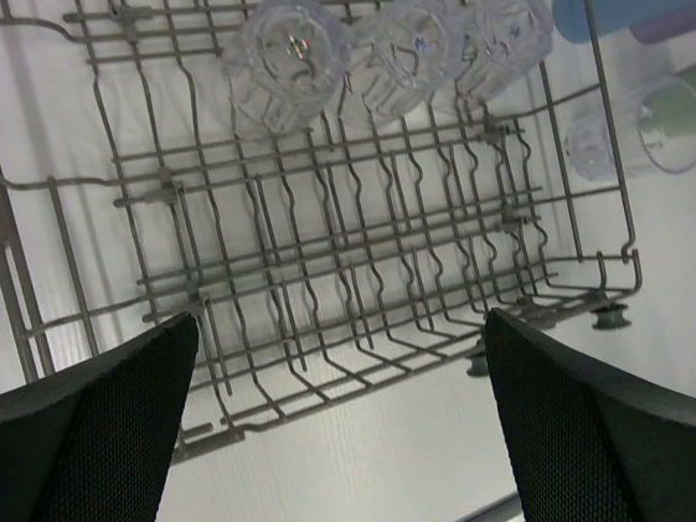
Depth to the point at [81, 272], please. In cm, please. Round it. 33cm.
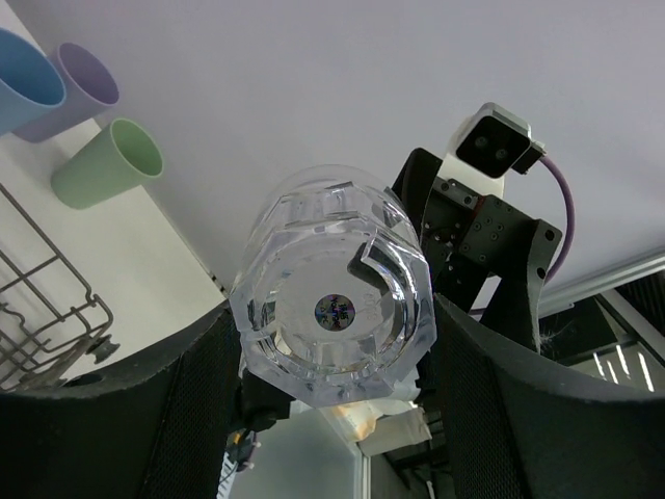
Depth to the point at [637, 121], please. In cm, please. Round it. 69cm.
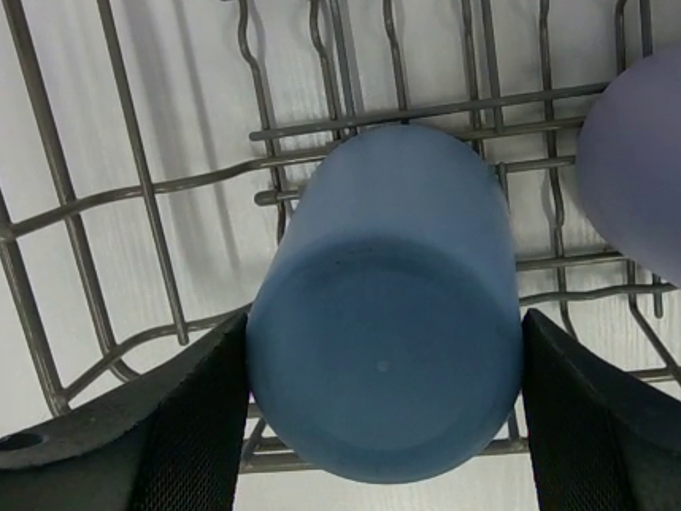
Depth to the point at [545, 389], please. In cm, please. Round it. 12cm.
